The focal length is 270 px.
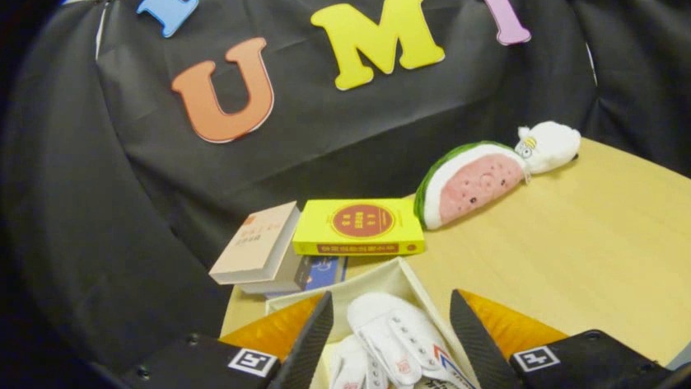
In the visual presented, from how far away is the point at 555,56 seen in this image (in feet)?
2.075

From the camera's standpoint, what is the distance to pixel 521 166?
1.730 ft

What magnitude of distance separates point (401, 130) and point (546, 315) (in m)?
0.654

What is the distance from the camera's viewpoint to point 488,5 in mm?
560

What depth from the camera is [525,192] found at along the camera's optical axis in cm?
53.5

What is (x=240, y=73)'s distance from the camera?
0.654 m

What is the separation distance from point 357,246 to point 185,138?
0.657 m

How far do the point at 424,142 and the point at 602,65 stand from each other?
36.39 inches

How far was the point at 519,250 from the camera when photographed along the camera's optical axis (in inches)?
15.89

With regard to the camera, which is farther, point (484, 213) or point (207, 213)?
point (207, 213)

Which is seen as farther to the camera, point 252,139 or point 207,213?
point 207,213

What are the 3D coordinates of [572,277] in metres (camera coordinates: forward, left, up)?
(0.288, -0.352, -0.166)

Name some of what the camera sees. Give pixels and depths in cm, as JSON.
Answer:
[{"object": "watermelon-shaped plush", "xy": [471, 184], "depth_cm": 51.0}, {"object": "yellow book", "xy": [360, 227], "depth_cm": 54.2}, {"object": "beige book", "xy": [257, 244], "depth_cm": 55.2}, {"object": "white plush", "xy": [549, 146], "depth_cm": 50.0}, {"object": "open storage box", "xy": [389, 281], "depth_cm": 29.5}, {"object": "wooden table", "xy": [603, 248], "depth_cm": 28.6}]

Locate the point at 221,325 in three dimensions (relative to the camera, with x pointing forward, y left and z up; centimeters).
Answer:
(80.3, 49.9, -56.5)

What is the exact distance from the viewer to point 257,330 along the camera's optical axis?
107 mm

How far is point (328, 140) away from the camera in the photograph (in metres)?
0.748

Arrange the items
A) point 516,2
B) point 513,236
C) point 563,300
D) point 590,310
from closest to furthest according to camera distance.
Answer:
point 590,310 < point 563,300 < point 513,236 < point 516,2

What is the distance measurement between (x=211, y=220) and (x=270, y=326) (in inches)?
33.88
